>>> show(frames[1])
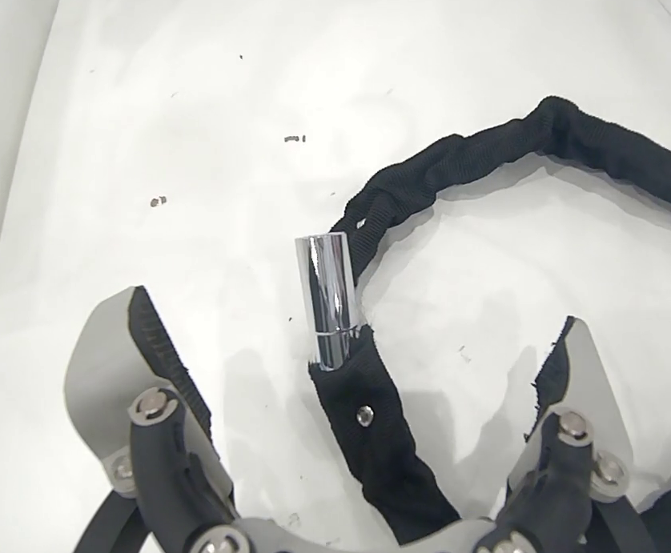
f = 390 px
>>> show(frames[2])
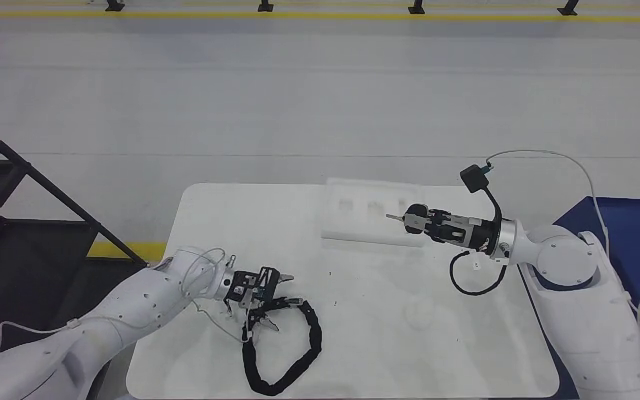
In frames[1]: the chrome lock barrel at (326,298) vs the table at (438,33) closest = the chrome lock barrel
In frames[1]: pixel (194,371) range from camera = 6.8 inches
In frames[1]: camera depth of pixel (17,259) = 8.8 inches
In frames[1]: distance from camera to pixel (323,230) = 7.3 inches
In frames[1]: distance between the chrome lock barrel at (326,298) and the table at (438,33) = 7.2 inches
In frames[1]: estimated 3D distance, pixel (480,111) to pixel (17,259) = 10.4 inches
